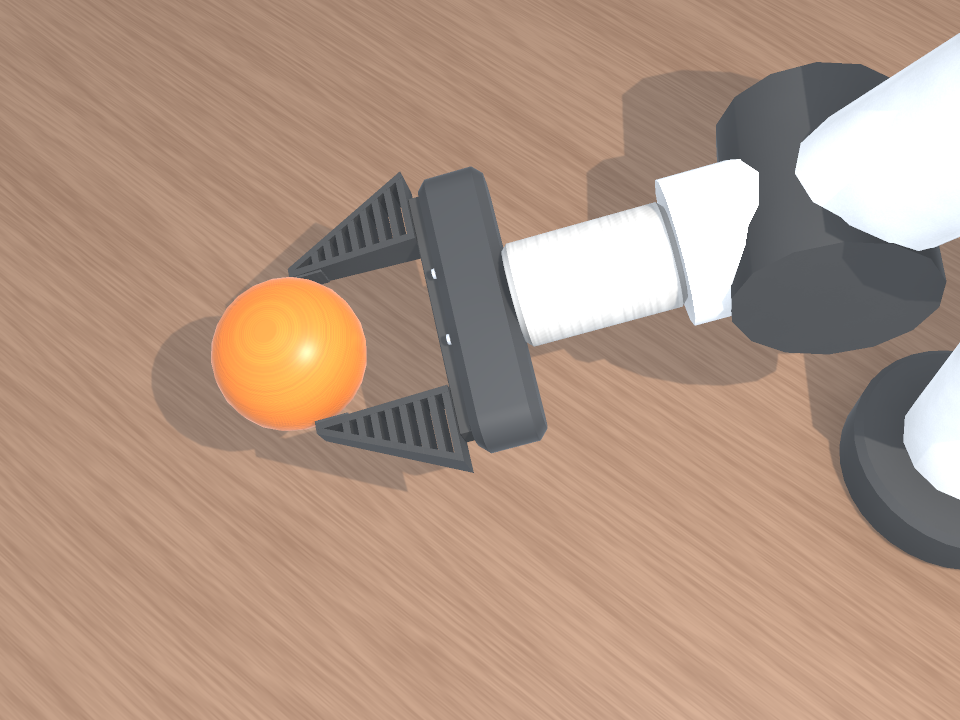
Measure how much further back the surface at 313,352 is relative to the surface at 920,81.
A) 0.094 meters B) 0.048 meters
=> A)
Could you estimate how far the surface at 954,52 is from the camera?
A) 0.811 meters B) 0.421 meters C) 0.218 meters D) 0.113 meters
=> B)
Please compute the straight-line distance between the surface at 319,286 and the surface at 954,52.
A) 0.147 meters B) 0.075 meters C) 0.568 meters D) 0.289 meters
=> D)
